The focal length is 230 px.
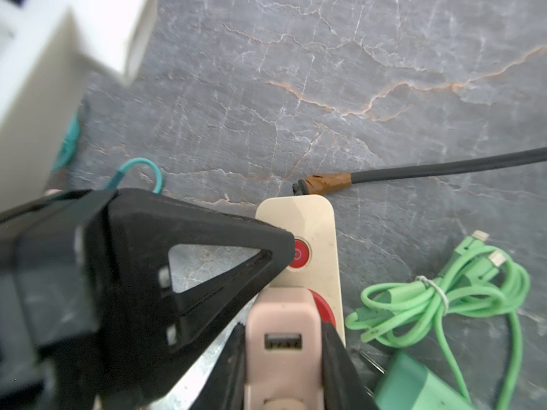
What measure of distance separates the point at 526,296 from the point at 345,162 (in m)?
0.13

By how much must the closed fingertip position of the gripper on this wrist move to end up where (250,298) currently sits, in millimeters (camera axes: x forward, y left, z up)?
(12, 15, 10)

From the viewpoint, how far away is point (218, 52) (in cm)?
19.7

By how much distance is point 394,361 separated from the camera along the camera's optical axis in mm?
118

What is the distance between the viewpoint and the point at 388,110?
0.535 ft

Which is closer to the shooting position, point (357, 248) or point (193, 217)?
point (193, 217)

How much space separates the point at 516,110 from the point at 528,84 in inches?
0.82

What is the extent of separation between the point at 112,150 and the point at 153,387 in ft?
0.59

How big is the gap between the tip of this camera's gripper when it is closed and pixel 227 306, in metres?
0.03

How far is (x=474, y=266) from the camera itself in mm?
115

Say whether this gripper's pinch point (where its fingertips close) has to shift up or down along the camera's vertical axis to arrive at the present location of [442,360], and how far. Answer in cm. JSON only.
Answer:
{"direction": "down", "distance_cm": 3.5}

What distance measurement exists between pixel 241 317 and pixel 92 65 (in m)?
0.14

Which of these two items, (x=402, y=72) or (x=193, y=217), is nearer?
(x=193, y=217)

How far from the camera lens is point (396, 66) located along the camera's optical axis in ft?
0.55

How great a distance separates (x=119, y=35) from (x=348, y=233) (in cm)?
14.2

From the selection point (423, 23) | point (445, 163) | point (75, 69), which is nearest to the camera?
point (75, 69)

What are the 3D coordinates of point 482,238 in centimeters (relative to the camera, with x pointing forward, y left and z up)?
(13.6, -12.9, -1.9)

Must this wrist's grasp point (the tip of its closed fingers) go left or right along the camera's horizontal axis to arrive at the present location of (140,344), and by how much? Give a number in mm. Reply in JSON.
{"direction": "left", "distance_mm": 47}

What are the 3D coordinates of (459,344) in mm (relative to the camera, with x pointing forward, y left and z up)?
(130, -110, -76)

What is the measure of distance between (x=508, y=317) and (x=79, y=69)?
0.23m

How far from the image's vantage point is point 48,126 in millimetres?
73

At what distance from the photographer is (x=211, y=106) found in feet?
0.62

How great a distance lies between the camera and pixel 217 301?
10.2 cm

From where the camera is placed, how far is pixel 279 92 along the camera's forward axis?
180 millimetres

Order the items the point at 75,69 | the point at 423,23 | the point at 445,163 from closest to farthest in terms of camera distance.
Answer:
the point at 75,69
the point at 445,163
the point at 423,23

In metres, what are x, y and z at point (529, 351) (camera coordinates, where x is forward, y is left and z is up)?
(0.124, -0.145, -0.077)
